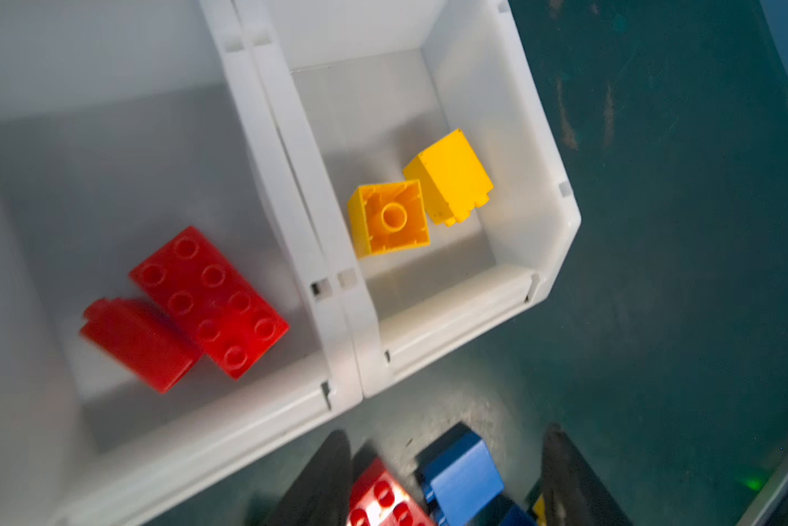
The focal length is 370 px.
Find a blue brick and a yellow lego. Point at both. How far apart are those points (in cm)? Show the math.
Blue brick: at (460, 476), depth ≈ 21.2 cm
Yellow lego: at (449, 171), depth ≈ 20.7 cm
Difference across the image ≈ 16.2 cm
Depth difference = 21.2 - 20.7 = 0.5 cm
Total distance = sqrt(difference across the image^2 + depth difference^2) = sqrt(16.2^2 + 0.5^2) = 16.2 cm
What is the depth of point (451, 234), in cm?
23.7
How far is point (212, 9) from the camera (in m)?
0.131
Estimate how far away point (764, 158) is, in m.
0.377
